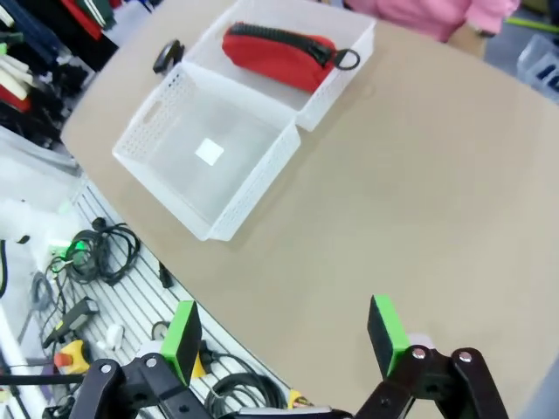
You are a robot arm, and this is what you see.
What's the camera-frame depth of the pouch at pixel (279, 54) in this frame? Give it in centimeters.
45.0 cm

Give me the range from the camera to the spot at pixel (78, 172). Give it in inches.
80.2 in

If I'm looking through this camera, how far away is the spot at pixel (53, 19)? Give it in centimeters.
111.8 cm

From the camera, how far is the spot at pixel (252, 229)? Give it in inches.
18.6 in

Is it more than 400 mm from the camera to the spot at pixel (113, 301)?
Yes

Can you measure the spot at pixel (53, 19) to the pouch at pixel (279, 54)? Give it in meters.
1.569 m

